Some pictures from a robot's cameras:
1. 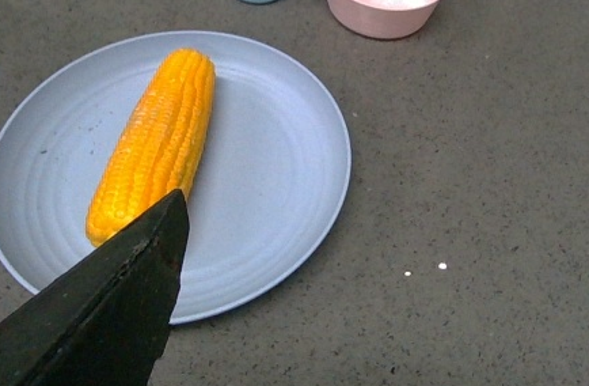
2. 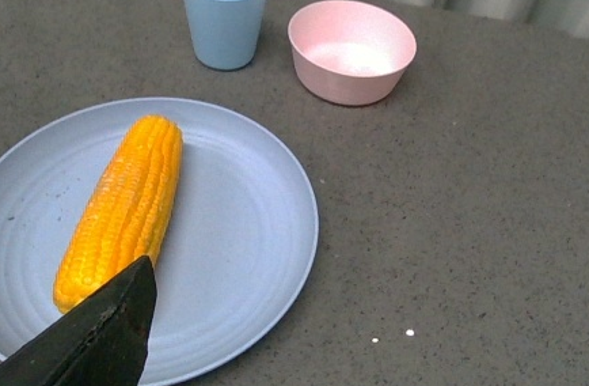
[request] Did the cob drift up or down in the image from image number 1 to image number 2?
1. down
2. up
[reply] 1. down
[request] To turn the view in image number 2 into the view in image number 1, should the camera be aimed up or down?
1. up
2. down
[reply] 2. down
